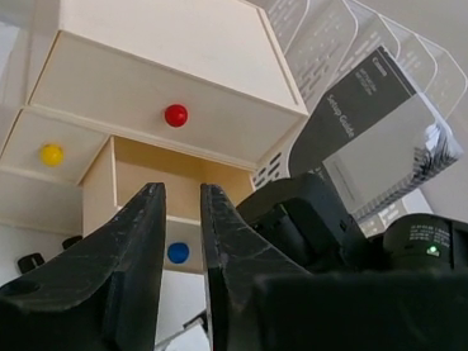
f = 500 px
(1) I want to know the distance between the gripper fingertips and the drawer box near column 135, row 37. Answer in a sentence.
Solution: It measures 249mm.
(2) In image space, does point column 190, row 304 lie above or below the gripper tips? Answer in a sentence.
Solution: In the picture, point column 190, row 304 is below the gripper tips.
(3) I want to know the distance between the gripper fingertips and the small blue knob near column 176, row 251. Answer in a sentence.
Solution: It measures 285mm.
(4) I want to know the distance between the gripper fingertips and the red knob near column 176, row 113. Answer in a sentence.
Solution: It measures 257mm.
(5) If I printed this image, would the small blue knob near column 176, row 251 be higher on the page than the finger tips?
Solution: No.
